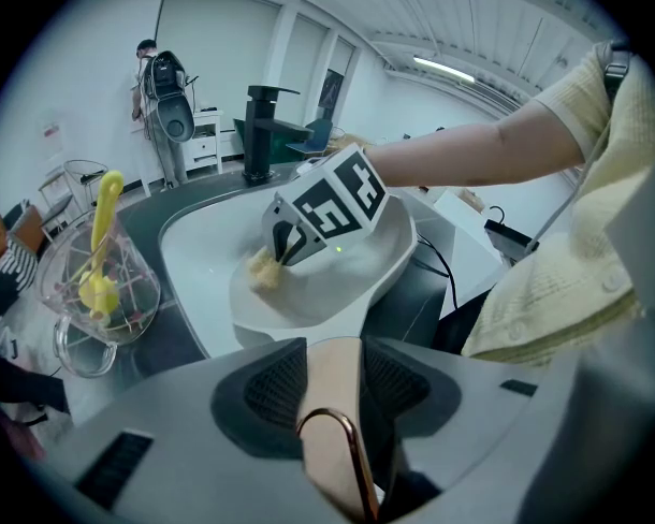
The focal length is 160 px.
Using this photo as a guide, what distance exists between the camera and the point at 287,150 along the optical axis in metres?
1.907

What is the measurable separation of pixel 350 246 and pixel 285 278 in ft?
0.501

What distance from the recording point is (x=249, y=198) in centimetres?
28.5

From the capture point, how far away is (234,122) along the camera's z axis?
176.0 centimetres

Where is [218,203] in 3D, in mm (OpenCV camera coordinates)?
(-195, -104, 249)

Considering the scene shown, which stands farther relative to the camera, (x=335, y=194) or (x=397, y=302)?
(x=397, y=302)

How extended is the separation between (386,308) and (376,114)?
4.706 m

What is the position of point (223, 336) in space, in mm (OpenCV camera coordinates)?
(-108, 78, 144)

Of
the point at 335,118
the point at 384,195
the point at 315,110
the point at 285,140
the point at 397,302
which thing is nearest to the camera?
the point at 384,195

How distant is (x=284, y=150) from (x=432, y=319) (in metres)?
2.467

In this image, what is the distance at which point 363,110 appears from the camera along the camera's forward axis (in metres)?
2.958

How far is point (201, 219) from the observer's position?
8.91 inches

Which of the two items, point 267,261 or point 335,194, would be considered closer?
point 335,194

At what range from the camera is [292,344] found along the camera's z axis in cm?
8.3

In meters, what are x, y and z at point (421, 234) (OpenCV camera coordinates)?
(0.211, -0.061, 0.328)

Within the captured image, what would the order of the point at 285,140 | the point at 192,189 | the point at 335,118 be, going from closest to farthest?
the point at 192,189
the point at 285,140
the point at 335,118

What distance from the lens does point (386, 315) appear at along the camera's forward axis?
0.588ft

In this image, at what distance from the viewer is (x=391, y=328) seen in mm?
169

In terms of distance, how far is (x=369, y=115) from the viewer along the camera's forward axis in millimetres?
3049

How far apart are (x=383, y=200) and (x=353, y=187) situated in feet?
0.146

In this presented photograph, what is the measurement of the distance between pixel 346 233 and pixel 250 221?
0.217 metres

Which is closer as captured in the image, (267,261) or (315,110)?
(267,261)

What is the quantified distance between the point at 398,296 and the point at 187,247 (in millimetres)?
308
